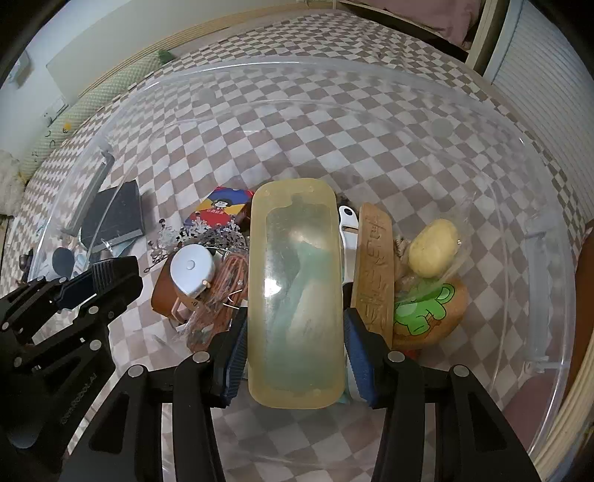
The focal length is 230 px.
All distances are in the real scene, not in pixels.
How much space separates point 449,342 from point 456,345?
0.013 meters

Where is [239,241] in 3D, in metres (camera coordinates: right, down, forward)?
(-0.063, -0.014, 0.238)

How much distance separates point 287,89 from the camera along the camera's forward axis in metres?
0.412

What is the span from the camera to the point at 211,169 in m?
0.349

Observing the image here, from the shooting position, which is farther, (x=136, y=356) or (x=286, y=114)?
(x=286, y=114)

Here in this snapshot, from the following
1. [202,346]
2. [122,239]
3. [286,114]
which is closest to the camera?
[202,346]

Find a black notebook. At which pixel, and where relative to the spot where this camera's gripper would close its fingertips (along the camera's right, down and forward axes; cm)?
(114, 215), offset (-31.2, -10.3, 16.2)

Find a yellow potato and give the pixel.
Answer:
[432,246]

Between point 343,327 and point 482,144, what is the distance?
1.674 feet

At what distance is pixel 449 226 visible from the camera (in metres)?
0.169

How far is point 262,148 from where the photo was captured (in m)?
0.353

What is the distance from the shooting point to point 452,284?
178 mm

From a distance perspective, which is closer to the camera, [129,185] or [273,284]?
[273,284]

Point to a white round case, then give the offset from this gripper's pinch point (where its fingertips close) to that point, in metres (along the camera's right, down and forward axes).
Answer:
(193, 268), offset (-0.114, -0.022, 0.099)

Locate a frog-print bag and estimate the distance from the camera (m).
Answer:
(426, 311), 0.176 m

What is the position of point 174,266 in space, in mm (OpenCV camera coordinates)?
(-139, 13, 229)

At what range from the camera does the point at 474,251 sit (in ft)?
0.855

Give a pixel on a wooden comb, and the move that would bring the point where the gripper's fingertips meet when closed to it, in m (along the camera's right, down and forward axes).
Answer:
(373, 270), offset (0.068, -0.022, 0.076)

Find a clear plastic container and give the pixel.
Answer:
(535, 259)

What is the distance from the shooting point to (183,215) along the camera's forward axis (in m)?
0.325

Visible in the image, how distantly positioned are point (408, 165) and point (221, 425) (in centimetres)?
46.4

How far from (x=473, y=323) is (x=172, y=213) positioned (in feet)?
1.548

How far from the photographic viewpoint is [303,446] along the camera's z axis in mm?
202
